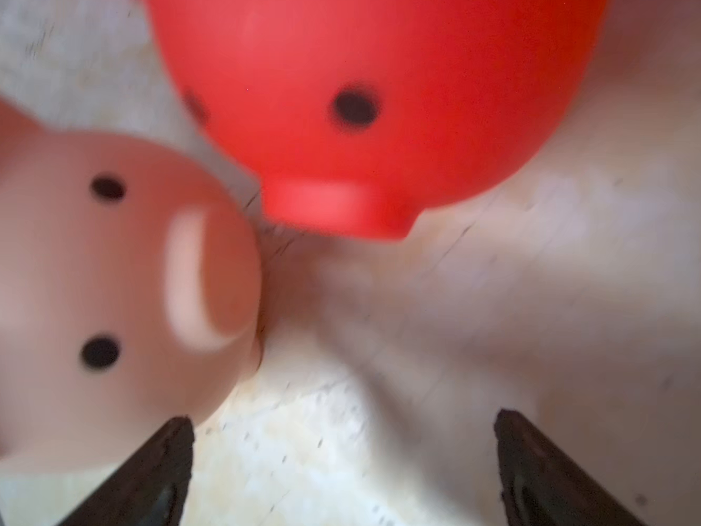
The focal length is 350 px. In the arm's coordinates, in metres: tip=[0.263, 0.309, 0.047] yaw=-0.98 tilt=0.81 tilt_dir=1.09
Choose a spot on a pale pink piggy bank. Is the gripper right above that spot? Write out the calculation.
Pale pink piggy bank: at (54, 316)
Where the gripper would land: (388, 416)
Offset right in the image ≈ -0.049 m
Offset up in the image ≈ 0.031 m
Image right, in the arm's axes = (cos(yaw), sin(yaw)) = (cos(-0.98), sin(-0.98)) = (0.557, -0.830)
Image up, in the arm's axes = (-sin(yaw), cos(yaw)) = (0.830, 0.557)
Move = offset right * image right + offset up * image up = -0.049 * (0.557, -0.830) + 0.031 * (0.830, 0.557) = (-0.002, 0.058) m
Goal = tip + move = (0.263, 0.309) + (-0.002, 0.058) = (0.261, 0.367) m
Distance to move = sqrt((-0.002)^2 + 0.058^2) = 0.058 m
Lined up (within 0.02 m)? 0.058 >= 0.02, so no
